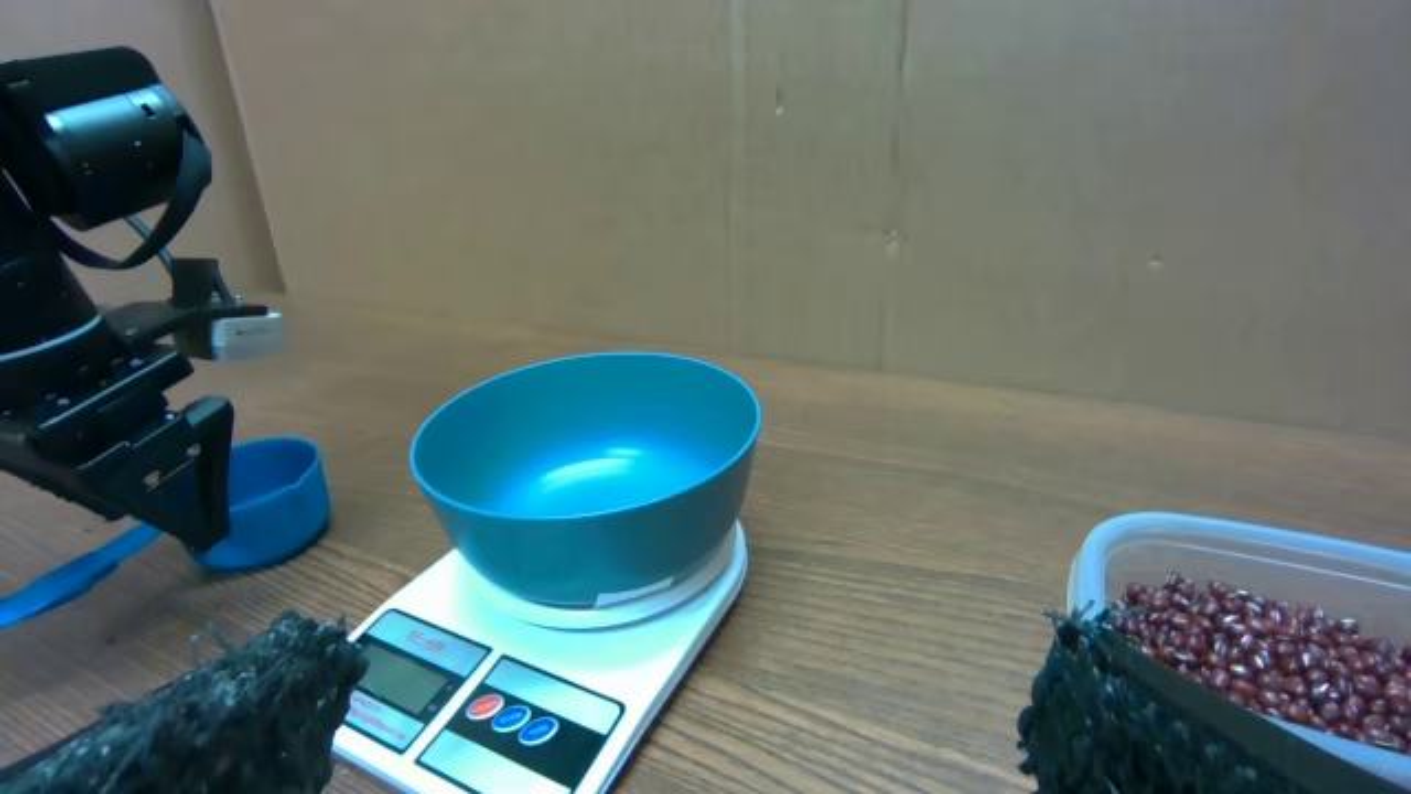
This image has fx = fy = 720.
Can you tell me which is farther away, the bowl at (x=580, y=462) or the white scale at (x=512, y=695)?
That would be the bowl.
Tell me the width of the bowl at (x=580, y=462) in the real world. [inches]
Around 5.8 inches, I'd say.
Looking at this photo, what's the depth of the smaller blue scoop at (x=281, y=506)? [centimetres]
41.1 centimetres.
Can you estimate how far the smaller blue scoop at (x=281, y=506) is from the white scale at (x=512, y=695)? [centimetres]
About 20.6 centimetres apart.
